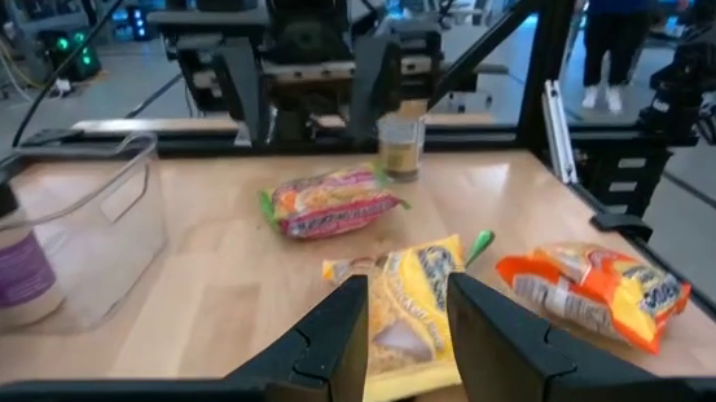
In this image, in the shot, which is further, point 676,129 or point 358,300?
point 676,129

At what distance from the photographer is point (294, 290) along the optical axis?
0.36m

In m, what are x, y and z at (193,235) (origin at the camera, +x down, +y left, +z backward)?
(0.037, 0.171, -0.438)

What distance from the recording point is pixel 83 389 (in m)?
0.04

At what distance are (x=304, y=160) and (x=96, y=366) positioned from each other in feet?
1.23

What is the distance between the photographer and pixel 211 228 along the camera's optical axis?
0.45m

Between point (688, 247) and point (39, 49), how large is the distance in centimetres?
490.1

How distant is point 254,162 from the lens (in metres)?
0.60

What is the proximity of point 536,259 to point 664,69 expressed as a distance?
548 millimetres

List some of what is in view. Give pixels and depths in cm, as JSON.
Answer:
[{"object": "yellow packet", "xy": [408, 314], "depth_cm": 27.5}]

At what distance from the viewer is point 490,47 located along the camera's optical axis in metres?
0.57

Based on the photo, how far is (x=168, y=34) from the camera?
0.94 metres

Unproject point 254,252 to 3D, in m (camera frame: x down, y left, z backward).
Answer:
(0.051, 0.102, -0.413)

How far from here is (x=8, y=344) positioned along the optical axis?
0.31m

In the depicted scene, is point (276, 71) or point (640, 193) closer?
point (276, 71)

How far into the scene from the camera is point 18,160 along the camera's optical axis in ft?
1.85

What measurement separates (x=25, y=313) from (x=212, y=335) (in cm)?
14.4

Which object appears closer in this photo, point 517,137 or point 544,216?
point 544,216
